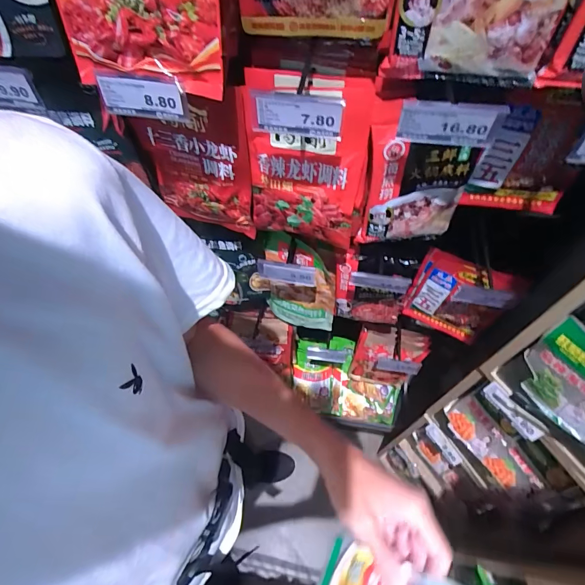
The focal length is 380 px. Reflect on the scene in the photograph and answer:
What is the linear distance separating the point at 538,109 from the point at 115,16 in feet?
1.66

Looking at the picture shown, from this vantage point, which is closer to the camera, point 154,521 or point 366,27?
point 154,521

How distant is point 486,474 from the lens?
73.7 cm

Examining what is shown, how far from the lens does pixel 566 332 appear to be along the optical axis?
447 mm

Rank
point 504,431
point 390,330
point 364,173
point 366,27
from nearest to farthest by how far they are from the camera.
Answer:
1. point 366,27
2. point 364,173
3. point 504,431
4. point 390,330

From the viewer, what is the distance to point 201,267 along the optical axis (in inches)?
13.53

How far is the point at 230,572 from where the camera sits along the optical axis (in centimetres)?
118.7

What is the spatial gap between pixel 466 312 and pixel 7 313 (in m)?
0.76

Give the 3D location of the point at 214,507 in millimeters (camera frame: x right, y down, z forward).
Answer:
(-86, 237, 422)

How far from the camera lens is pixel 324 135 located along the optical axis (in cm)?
42.1

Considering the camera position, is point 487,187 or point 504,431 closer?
point 487,187

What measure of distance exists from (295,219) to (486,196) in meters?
0.32

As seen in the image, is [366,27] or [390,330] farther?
[390,330]

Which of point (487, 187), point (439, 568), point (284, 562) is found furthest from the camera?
point (284, 562)

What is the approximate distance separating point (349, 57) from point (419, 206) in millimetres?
224

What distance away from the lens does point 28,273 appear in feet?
0.63

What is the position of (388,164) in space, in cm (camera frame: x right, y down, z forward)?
(12.5, -16.6, 49.5)

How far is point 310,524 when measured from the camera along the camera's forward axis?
1.26 metres

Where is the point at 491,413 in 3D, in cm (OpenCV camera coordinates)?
(39.2, 23.8, 75.1)

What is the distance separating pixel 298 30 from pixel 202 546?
1.883 ft

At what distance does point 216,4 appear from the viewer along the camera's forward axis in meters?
0.35

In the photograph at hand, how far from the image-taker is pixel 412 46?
14.73 inches

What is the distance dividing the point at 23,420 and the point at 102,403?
0.04 meters
